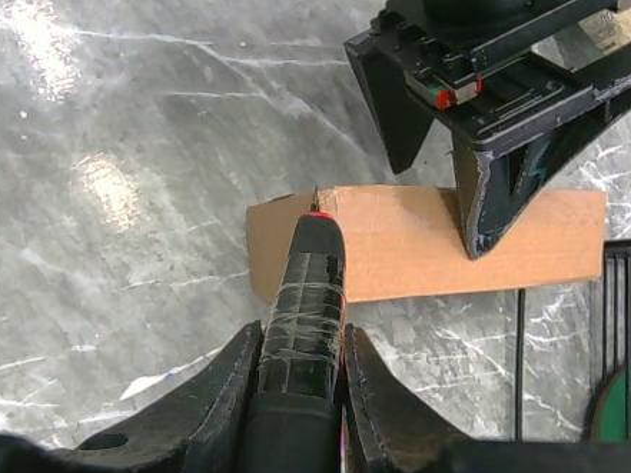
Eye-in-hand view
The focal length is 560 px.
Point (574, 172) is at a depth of 0.453 metres.
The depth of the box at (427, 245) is 0.268 metres.
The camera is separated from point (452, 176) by 0.396 metres.
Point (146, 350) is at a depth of 0.296 metres.
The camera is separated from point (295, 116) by 0.346 metres.
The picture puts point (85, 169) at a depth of 0.291 metres.
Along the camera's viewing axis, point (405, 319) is 0.369 metres out.
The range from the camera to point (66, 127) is 0.289 metres.
